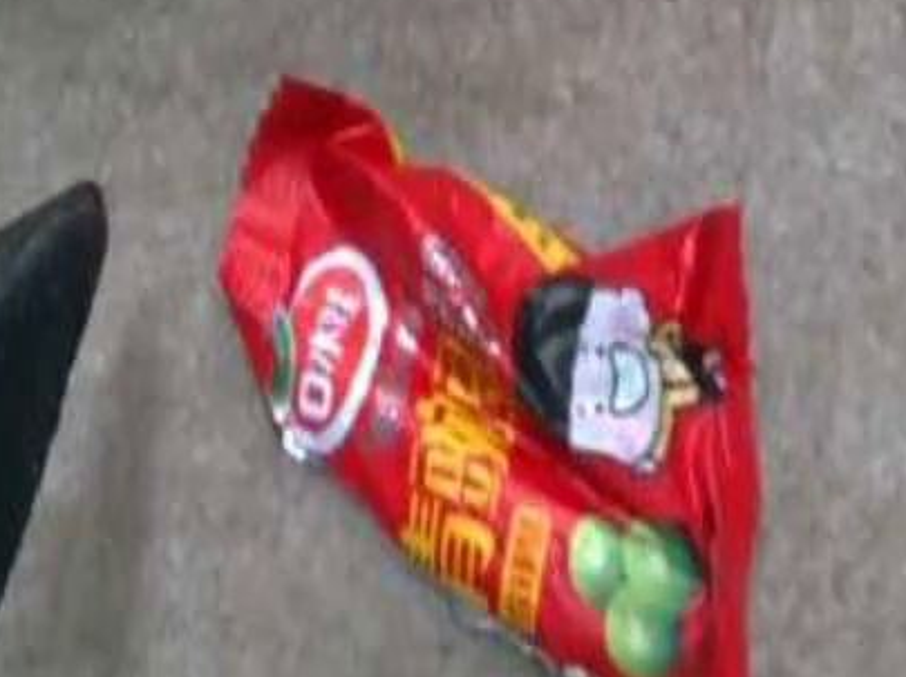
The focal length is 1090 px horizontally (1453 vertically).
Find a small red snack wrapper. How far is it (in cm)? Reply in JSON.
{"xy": [513, 423], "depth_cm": 13.3}
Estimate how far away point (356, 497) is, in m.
0.135
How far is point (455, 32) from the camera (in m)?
0.152
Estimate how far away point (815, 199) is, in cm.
14.8
